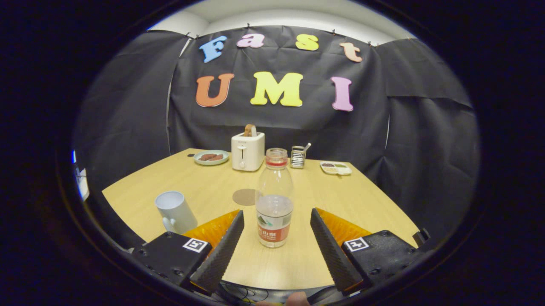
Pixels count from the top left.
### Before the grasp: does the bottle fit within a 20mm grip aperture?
No.

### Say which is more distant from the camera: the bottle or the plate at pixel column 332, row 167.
The plate.

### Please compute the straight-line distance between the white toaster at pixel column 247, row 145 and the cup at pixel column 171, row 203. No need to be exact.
398mm.

